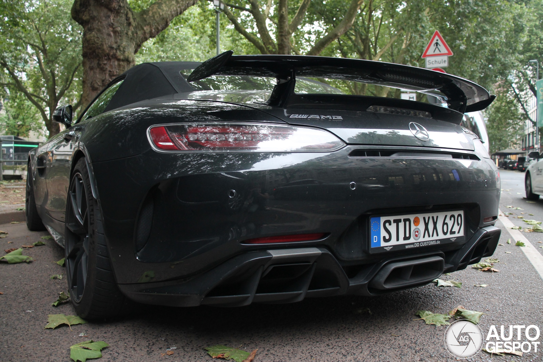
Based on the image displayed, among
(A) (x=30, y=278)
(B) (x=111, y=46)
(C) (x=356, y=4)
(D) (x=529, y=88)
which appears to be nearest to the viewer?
(A) (x=30, y=278)

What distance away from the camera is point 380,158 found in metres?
1.89

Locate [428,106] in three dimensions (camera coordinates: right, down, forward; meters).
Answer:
(0.78, -0.37, 2.24)

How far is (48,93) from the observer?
28484 mm

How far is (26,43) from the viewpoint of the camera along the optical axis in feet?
82.6

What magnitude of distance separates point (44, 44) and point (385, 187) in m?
29.0

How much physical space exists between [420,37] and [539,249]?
12.5 metres

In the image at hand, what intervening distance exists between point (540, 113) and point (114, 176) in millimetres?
35465

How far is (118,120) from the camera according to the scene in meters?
2.07

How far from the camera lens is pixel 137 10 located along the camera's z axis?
1742 cm

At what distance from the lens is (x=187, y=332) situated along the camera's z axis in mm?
2078

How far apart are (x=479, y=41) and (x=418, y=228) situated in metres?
20.1

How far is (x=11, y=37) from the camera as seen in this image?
22.7 meters

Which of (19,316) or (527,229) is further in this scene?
(527,229)

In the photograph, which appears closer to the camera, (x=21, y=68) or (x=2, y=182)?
(x=2, y=182)

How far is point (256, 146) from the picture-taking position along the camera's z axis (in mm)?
1733

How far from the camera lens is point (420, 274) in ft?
6.96

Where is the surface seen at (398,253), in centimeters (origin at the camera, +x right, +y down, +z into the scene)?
(56, 32, 201)

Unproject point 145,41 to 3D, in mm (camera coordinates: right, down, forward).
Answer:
(-2122, -2352, 7621)

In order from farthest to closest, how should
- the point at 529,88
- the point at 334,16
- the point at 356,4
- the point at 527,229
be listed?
the point at 529,88
the point at 334,16
the point at 356,4
the point at 527,229

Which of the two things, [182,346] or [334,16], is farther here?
[334,16]

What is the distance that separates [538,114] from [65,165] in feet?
126

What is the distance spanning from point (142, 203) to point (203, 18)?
2223 cm
